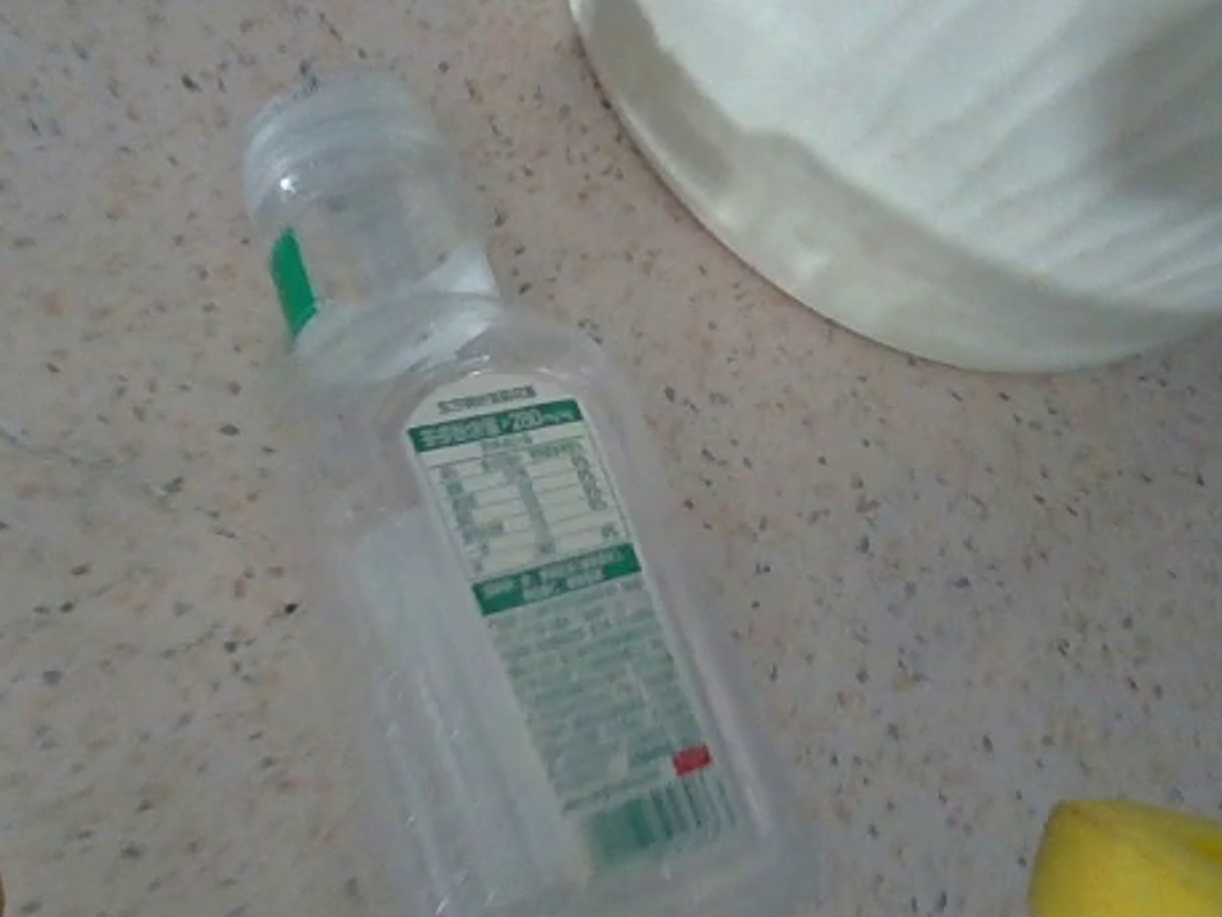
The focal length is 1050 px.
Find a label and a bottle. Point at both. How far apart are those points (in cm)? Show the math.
Label: at (530, 511), depth ≈ 15.8 cm
Bottle: at (584, 811), depth ≈ 14.2 cm
Gap across the image ≈ 4.1 cm
Depth gap = 15.8 - 14.2 = 1.6 cm
Straight-line distance = √(gap across the image² + depth gap²) = √(4.1² + 1.6²) = 4.4 cm
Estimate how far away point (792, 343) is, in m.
0.247
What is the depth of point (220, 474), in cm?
20.7
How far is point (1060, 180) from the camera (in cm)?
18.0
